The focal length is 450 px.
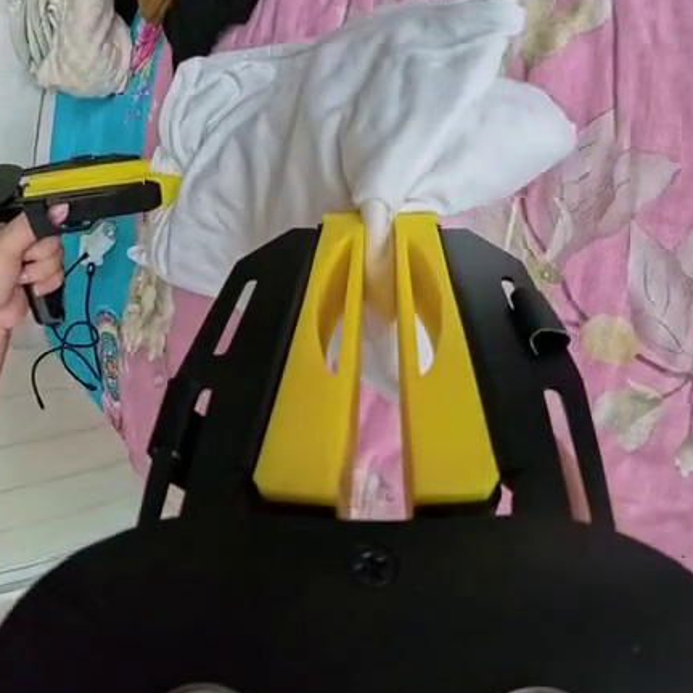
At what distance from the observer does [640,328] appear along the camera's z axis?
215 millimetres

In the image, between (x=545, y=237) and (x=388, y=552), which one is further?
(x=545, y=237)

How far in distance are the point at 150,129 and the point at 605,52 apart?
0.548m

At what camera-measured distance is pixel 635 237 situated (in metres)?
0.204

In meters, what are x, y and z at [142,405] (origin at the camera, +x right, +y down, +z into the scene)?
(-0.273, 0.090, 0.587)

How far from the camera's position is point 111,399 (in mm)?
699

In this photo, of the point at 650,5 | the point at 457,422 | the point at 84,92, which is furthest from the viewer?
the point at 84,92

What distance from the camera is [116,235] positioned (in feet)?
2.082

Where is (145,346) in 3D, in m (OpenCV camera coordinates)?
(-0.262, 0.010, 0.568)

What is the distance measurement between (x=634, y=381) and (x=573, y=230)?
0.093 metres

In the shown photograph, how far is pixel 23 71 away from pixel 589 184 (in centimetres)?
101.6

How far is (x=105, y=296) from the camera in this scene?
675 millimetres

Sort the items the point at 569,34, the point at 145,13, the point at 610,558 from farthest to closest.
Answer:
the point at 145,13, the point at 569,34, the point at 610,558

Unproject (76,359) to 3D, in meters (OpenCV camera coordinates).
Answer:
(-0.509, 0.050, 0.786)

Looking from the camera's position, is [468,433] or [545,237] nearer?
[468,433]

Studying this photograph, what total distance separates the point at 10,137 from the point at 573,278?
1.038 m

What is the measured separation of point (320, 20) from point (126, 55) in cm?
44.9

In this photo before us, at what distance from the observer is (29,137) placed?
2.446ft

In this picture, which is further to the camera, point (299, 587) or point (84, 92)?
point (84, 92)

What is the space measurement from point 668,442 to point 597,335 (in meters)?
0.077

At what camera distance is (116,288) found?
2.105 feet

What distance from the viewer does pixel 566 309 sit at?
239mm

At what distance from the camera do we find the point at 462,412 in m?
0.073
